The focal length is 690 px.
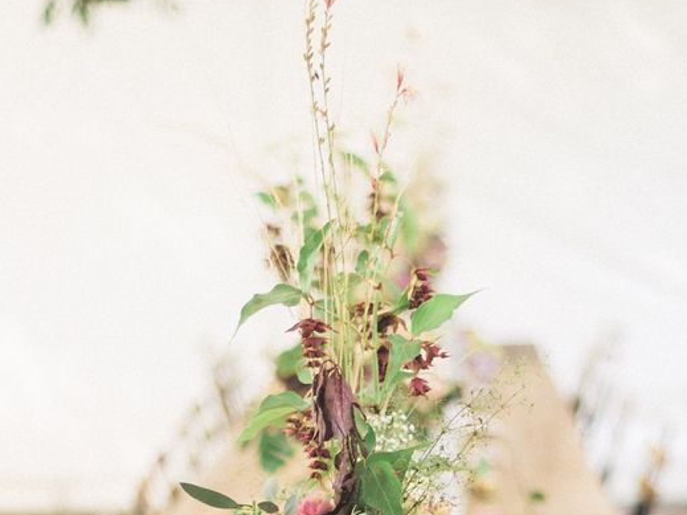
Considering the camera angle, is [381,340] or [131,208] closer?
[381,340]

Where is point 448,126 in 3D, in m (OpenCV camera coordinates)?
(0.47, -0.58, 3.12)

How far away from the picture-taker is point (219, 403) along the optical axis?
2.84m

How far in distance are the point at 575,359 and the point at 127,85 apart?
8.38 feet

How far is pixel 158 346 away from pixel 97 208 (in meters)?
0.75

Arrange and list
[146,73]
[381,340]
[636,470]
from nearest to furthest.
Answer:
[381,340]
[146,73]
[636,470]

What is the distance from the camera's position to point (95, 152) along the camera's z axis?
10.6 feet

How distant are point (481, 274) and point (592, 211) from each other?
23.8 inches

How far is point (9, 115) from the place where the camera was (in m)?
3.11

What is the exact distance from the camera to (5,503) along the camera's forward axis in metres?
3.67

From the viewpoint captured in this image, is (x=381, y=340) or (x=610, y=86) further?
(x=610, y=86)

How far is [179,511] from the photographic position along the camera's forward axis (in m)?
2.01

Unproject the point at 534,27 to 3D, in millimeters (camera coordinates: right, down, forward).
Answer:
(839, -1013, 3105)

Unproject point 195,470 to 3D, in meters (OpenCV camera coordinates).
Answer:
(-0.54, 0.77, 2.49)

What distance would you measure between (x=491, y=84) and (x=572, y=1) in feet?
1.54

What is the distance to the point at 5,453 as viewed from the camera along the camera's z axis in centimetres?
363

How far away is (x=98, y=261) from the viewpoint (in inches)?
133

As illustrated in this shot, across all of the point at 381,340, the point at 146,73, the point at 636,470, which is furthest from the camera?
the point at 636,470

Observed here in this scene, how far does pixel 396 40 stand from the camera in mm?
3171

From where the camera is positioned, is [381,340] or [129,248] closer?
[381,340]

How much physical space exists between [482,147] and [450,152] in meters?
0.16

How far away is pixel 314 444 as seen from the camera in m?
0.73

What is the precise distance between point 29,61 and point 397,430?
2868 mm
